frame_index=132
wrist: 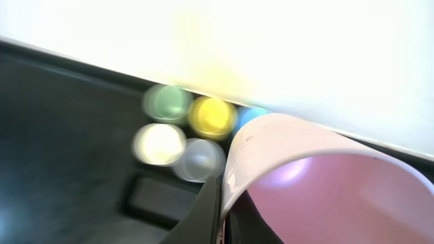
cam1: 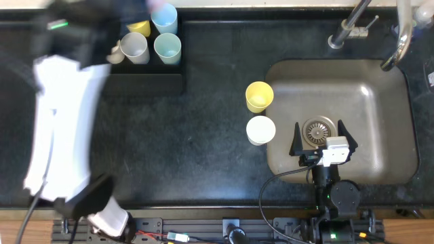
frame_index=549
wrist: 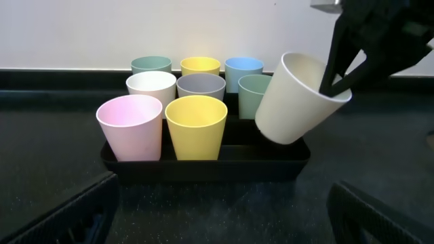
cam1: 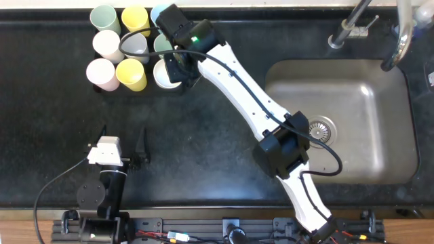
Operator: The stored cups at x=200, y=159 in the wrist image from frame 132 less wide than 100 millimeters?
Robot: yes
